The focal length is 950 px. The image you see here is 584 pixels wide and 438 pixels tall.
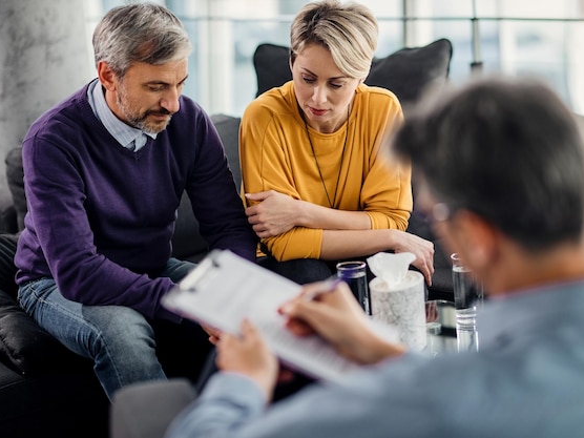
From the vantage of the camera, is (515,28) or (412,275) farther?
(515,28)

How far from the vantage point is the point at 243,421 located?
42.5 inches

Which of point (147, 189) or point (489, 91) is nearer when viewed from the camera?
point (489, 91)

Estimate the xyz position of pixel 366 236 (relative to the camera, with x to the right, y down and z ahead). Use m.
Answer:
(0.19, 0.04, 2.38)

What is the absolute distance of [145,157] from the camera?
92.2 inches

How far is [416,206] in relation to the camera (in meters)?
2.79

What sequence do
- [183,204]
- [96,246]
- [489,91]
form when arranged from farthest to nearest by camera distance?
[183,204] > [96,246] > [489,91]

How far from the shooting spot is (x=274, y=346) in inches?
48.8

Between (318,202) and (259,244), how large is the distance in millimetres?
195

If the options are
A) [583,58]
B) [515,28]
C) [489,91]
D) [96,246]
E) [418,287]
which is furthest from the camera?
[515,28]

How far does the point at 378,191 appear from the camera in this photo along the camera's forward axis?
2.48m

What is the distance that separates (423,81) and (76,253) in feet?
4.26

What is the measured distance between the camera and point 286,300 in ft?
4.49

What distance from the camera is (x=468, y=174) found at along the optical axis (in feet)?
3.23

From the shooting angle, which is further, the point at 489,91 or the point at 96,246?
the point at 96,246

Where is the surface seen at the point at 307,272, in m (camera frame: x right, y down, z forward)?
(0.04, 0.13, 2.33)

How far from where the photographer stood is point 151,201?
2.36 metres

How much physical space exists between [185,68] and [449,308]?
836mm

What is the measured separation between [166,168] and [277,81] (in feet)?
2.52

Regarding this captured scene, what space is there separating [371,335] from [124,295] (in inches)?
42.0

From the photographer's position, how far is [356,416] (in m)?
0.95

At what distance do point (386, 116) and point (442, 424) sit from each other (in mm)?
1659

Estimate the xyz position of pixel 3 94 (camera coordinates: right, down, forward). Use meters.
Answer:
(-1.06, -0.46, 3.48)
